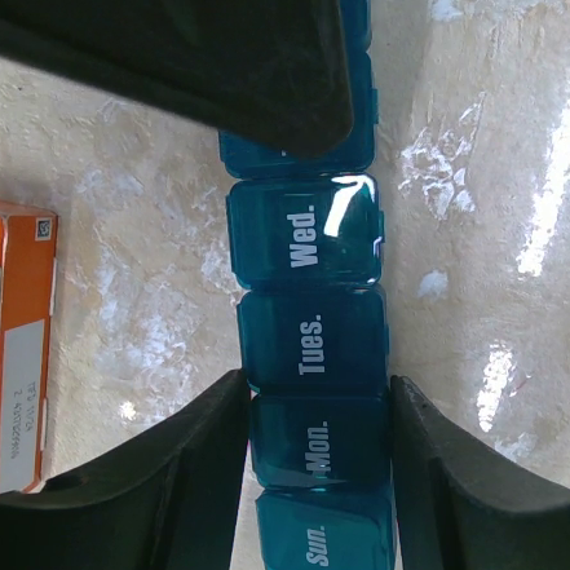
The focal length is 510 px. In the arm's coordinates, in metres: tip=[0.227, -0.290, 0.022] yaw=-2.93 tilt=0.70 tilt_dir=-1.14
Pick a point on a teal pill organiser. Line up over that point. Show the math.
Teal pill organiser: pixel (309, 239)
Spot straight below the gripper: (320, 384)
Gap right in the picture ≈ 0.000 m
Gap up in the picture ≈ 0.043 m
Picture right, in the arm's axes = (cos(yaw), sin(yaw)) = (cos(-2.93), sin(-2.93)) = (-0.978, -0.210)
Picture up, in the arm's axes = (-sin(yaw), cos(yaw)) = (0.210, -0.978)
Move = gap right · picture right + gap up · picture up = 0.000 · (-0.978, -0.210) + 0.043 · (0.210, -0.978) = (0.009, -0.042) m
Goal = tip + move = (0.227, -0.290) + (0.009, -0.042) = (0.236, -0.332) m
Length of the move = √(0.009² + (-0.042)²) = 0.043 m
Lined up before moving (within 0.02 m)? 0.043 ≥ 0.02, so no
